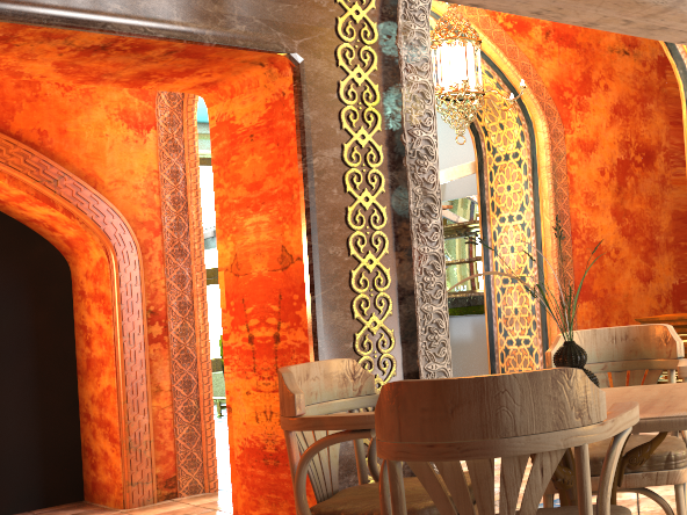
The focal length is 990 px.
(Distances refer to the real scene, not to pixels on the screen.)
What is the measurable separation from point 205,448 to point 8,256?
2108 millimetres

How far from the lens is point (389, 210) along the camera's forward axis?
5.78m

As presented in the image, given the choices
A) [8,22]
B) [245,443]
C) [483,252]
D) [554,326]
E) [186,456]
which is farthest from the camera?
[483,252]

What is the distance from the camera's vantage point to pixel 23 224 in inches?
351

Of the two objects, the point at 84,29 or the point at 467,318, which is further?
the point at 467,318

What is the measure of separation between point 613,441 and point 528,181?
26.7 feet

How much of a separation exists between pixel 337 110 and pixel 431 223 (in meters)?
0.80

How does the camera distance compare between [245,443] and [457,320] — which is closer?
[245,443]

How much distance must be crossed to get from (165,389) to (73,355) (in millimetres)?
943

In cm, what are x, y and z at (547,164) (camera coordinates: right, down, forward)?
(206, -100, 1045)

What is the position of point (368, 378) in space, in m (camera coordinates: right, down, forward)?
(0.11, 0.50, 4.26)

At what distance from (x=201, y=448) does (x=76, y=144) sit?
8.18 ft

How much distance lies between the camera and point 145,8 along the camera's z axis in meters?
5.22

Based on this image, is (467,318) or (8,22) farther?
(467,318)

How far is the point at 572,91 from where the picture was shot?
35.4ft

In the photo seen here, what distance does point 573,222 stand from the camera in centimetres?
1067

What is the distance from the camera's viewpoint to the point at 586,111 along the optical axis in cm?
1087

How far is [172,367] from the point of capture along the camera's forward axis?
8517 mm

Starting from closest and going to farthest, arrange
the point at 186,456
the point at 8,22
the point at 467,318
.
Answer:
the point at 8,22, the point at 186,456, the point at 467,318

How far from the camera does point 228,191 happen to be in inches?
250

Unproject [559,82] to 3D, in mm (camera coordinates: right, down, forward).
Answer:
(2238, -1917, 10704)

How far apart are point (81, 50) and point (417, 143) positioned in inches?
65.7

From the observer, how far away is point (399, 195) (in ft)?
19.1
